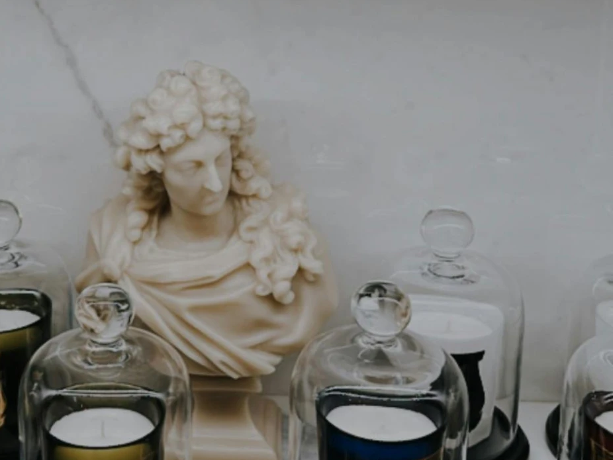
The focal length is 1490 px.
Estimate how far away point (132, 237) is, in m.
1.10
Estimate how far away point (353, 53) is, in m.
1.17
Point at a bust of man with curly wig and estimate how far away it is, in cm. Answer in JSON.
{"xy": [208, 231], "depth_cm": 109.6}
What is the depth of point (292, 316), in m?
1.08
